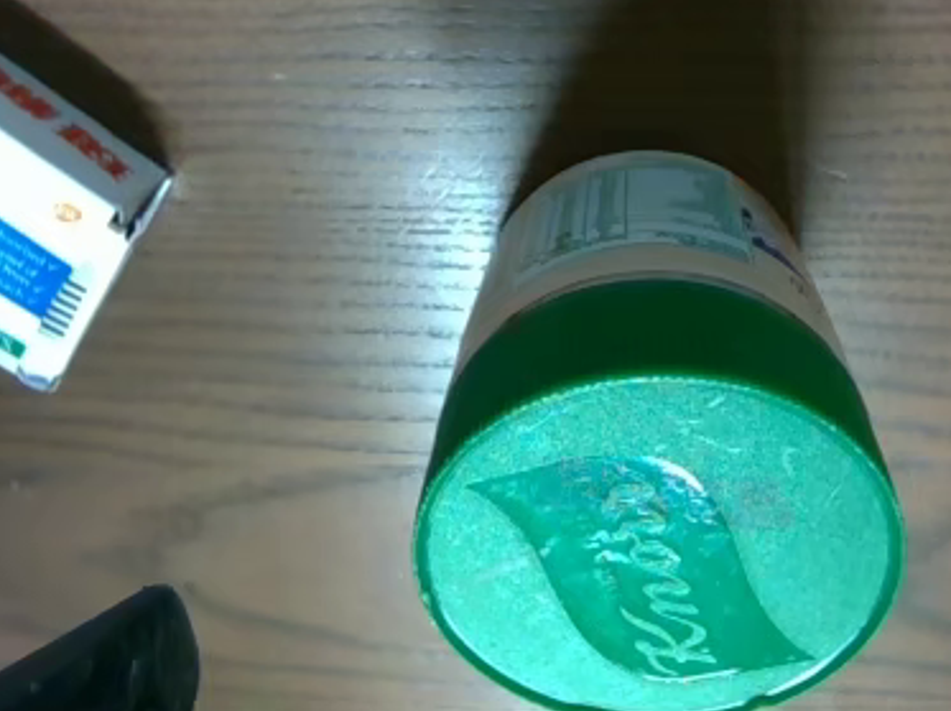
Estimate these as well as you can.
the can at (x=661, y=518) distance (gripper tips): 18 millimeters
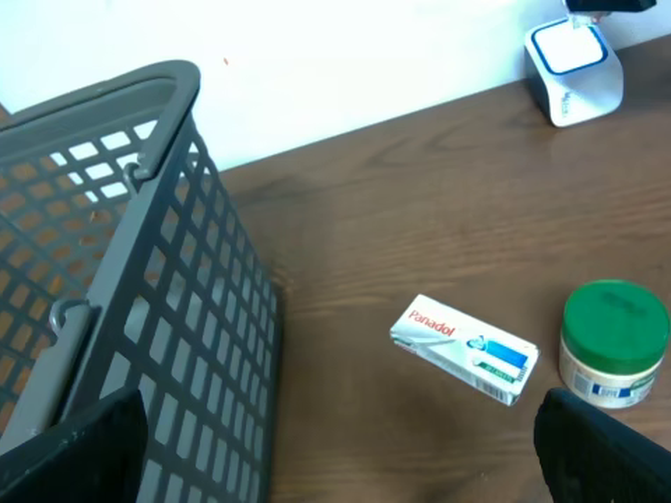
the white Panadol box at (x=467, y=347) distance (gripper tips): 318 millimeters
